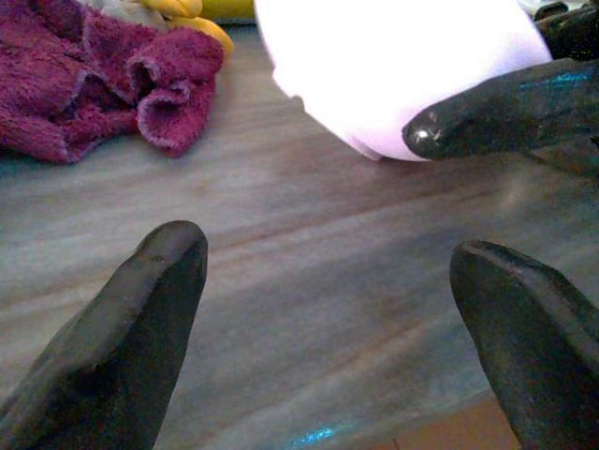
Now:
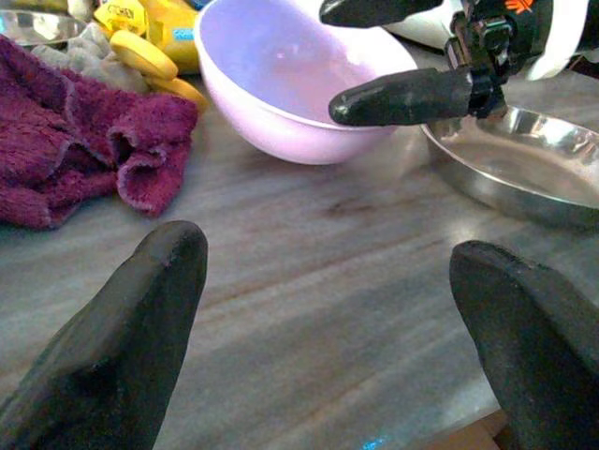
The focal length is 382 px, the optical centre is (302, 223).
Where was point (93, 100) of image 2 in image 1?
[112, 36]
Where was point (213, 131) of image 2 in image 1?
[239, 77]
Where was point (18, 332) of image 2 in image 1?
[31, 262]
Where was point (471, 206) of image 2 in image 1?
[521, 159]
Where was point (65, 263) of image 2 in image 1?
[82, 198]
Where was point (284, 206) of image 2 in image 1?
[315, 151]
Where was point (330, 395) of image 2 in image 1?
[371, 342]
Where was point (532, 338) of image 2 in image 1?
on the gripper
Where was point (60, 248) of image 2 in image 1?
[76, 183]
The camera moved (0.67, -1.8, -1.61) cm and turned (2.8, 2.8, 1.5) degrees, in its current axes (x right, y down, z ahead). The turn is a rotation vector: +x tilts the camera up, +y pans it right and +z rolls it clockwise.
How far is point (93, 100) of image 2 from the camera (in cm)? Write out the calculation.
Same point in image 1: (112, 36)
Lens distortion: small
Without the rotation = (112, 36) rotated by (-2.8, -2.8, -1.5) degrees = (88, 59)
Shift in y = 59 - 100 = -41 px
Pixels from centre = 59 - 223 = -164 px
Depth = (focal length * move down - pixels from centre * move ahead) / shift = (382 * (-1.8) - (-164) * (-1.61)) / (-41) = (-687.6 - 264.04) / (-41) = -951.64 / (-41) = 23.2 cm
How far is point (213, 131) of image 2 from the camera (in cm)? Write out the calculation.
Same point in image 1: (239, 77)
Lens distortion: small
Without the rotation = (239, 77) rotated by (-2.8, -2.8, -1.5) degrees = (217, 99)
Shift in y = 99 - 131 = -32 px
Pixels from centre = 99 - 223 = -124 px
Depth = (focal length * move down - pixels from centre * move ahead) / shift = (382 * (-1.8) - (-124) * (-1.61)) / (-32) = (-687.6 - 199.64) / (-32) = -887.24 / (-32) = 27.7 cm
